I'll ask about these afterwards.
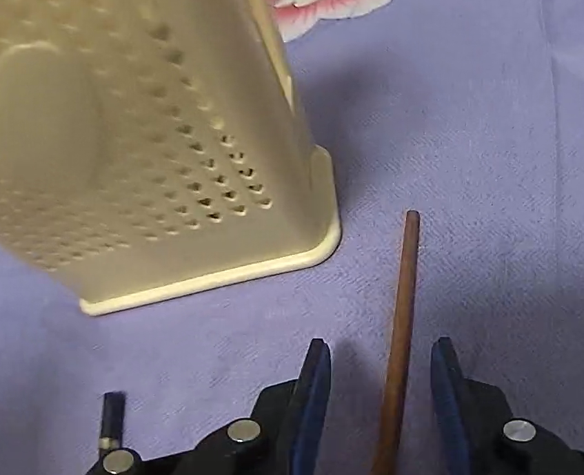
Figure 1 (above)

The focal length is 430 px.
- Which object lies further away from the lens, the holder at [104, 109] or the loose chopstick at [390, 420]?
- the loose chopstick
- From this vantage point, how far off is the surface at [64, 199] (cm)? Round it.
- around 12cm
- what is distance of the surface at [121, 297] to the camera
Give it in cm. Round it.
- around 18cm
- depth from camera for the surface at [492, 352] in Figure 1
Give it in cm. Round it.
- around 12cm
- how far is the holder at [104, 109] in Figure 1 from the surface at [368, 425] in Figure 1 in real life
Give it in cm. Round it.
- around 12cm
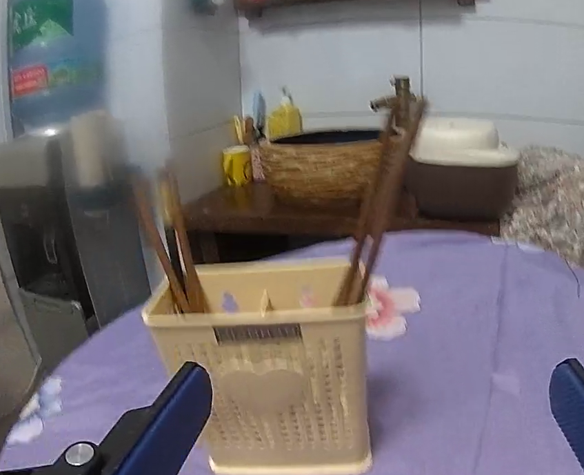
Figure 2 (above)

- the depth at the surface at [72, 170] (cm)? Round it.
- around 91cm
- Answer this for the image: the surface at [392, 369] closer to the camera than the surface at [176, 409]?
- no
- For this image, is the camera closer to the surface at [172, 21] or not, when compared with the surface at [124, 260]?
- yes
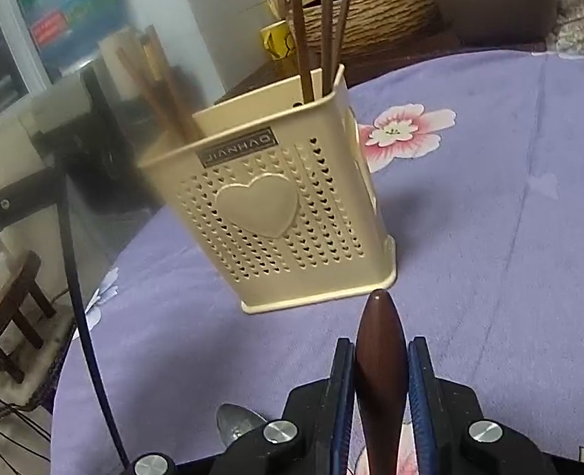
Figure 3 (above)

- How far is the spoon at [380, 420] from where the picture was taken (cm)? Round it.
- around 11cm
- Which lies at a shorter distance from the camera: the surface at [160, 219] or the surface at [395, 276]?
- the surface at [395, 276]
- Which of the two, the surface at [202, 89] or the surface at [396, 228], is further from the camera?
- the surface at [202, 89]
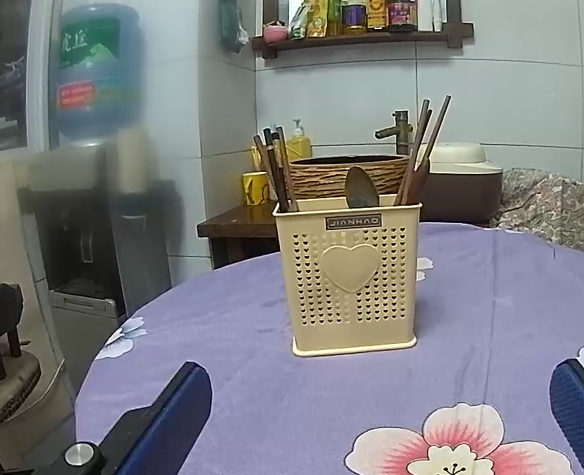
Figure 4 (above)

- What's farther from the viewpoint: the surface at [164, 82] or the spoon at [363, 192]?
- the surface at [164, 82]
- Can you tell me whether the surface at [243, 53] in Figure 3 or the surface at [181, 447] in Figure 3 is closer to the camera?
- the surface at [181, 447] in Figure 3
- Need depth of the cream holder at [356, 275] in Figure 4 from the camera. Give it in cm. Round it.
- around 41cm
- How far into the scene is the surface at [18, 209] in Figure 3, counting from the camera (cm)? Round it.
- around 19cm
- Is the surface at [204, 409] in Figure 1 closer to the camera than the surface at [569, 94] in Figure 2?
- yes
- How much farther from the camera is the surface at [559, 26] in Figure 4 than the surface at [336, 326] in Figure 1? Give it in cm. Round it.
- 97cm
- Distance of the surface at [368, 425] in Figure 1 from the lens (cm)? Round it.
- around 12cm
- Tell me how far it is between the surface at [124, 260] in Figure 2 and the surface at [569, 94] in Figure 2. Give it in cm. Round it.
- around 136cm
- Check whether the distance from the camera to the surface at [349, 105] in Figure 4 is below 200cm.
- yes
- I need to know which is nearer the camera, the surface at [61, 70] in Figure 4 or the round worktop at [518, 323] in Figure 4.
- the round worktop at [518, 323] in Figure 4
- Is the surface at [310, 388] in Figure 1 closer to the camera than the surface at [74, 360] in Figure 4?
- yes
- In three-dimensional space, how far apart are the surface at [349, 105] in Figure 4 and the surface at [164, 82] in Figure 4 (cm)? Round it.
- around 64cm
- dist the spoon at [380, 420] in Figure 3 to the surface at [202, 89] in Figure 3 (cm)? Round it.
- around 114cm
